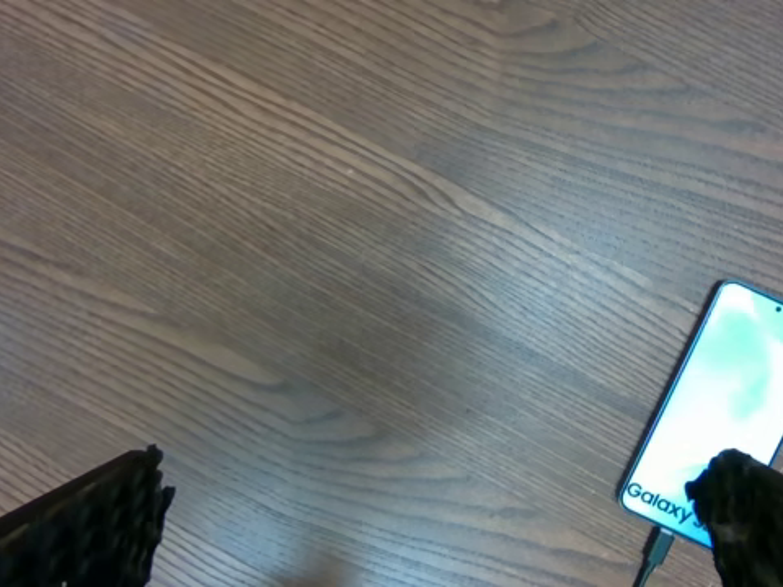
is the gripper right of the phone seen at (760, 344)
no
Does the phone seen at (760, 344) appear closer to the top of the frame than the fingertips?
yes
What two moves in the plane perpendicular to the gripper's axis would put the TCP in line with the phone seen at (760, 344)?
right: 21.3 cm; down: 9.8 cm
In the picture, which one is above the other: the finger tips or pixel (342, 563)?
the finger tips
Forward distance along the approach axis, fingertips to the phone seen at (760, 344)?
20.8 cm
